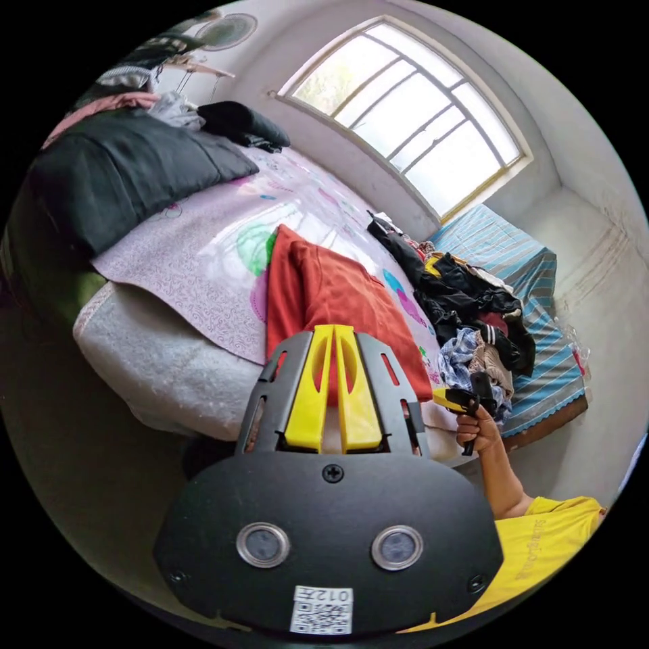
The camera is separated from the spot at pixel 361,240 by 33.0 in.
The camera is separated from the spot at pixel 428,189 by 83.1 in.
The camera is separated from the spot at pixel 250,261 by 11.7 in.
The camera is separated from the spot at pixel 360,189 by 83.3 in.
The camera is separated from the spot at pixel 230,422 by 6.9 in.
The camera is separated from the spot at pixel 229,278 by 9.8 in.
